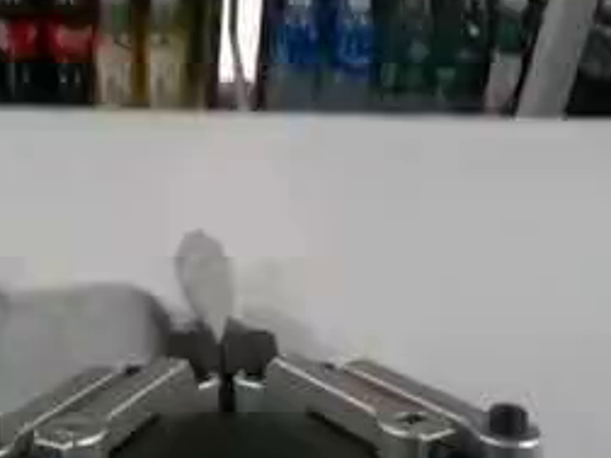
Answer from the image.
Is it more than 20 inches from the camera to the spot at pixel (604,287)?
no
what is distance between the spot at pixel (59,301) and the spot at pixel (495,243)
Give it in inches. No need to be exact. Number only.
6
Identify the one closer to the camera: the spot at pixel (163,42) or the spot at pixel (258,299).
spot at pixel (258,299)
How far does the spot at pixel (495,328) lie from the point of view of this shot? Give it in inches. No need to be exact. Number only.
10
